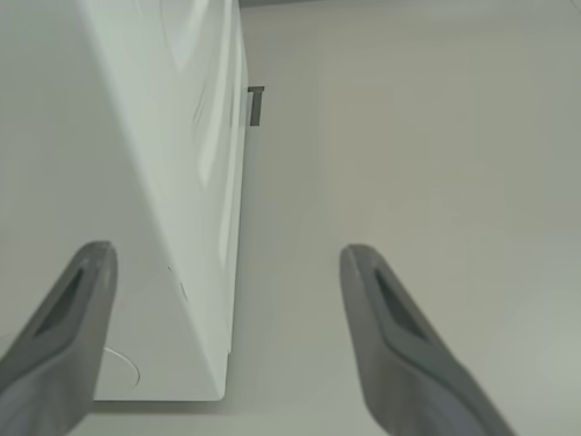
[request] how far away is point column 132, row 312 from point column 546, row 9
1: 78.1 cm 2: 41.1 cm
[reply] 1
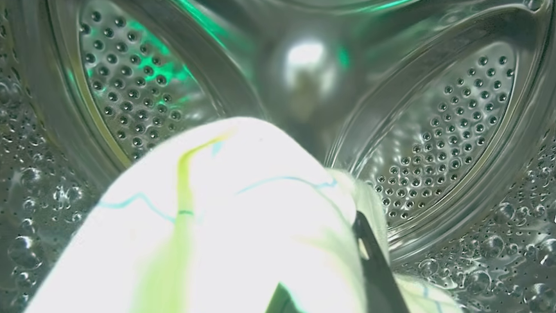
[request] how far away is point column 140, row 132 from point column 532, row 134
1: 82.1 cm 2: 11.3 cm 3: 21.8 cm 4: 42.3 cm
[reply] 4
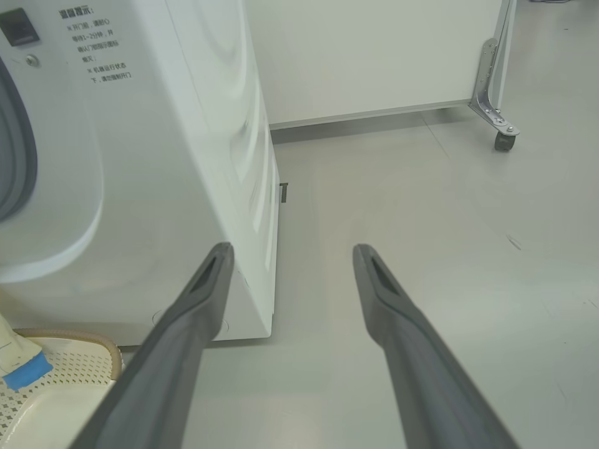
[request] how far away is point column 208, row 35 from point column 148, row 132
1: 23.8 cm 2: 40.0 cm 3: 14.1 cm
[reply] 3
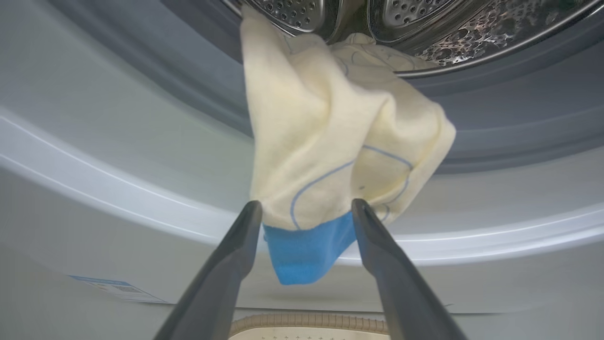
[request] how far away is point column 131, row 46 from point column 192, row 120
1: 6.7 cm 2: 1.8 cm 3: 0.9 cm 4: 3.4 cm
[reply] 4
